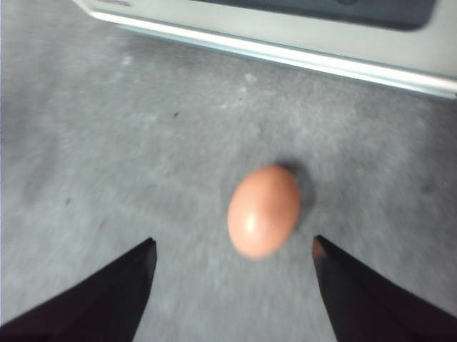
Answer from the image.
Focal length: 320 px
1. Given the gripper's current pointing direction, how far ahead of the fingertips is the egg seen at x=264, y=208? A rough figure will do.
approximately 7 cm
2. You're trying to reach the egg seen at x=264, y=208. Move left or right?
right
